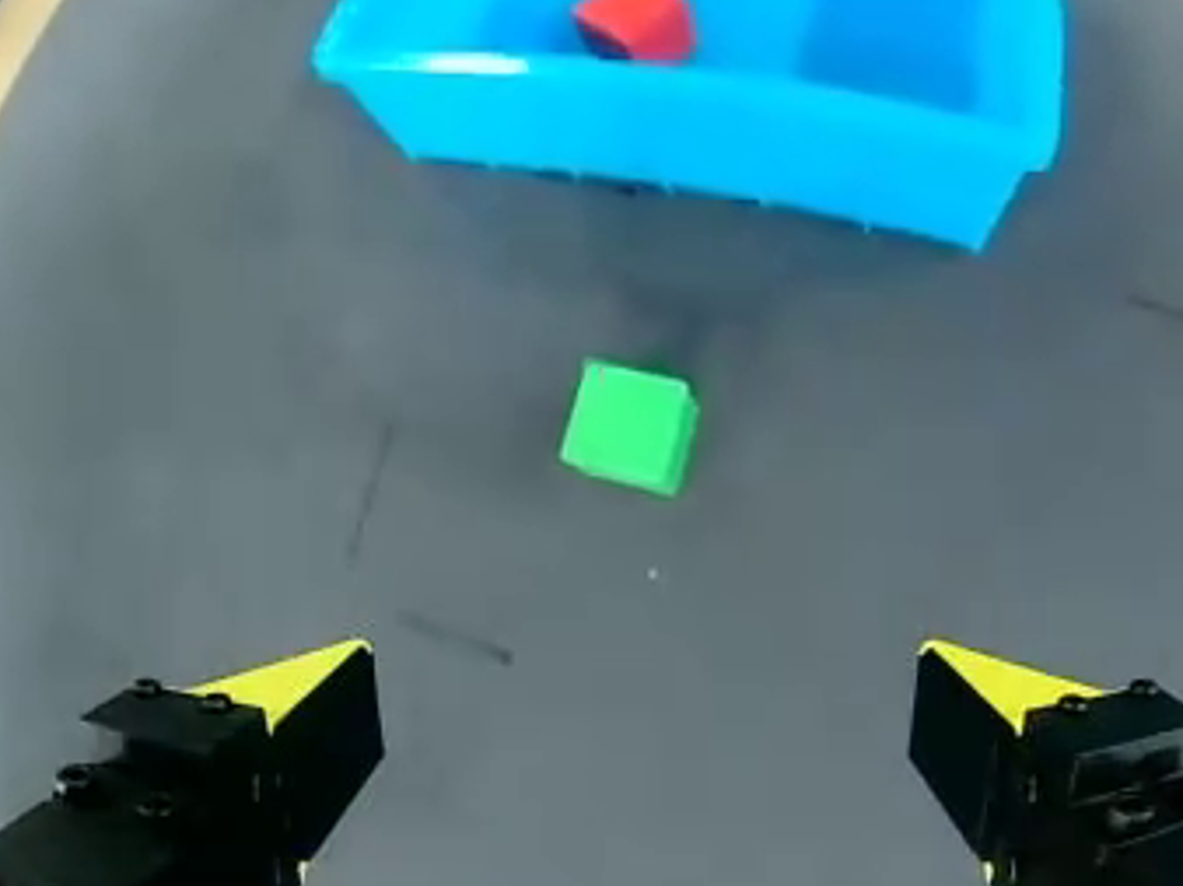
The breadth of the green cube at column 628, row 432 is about 3.5 cm.
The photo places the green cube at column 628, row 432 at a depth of 20.4 cm.
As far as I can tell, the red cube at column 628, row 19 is 23.4 cm from the camera.
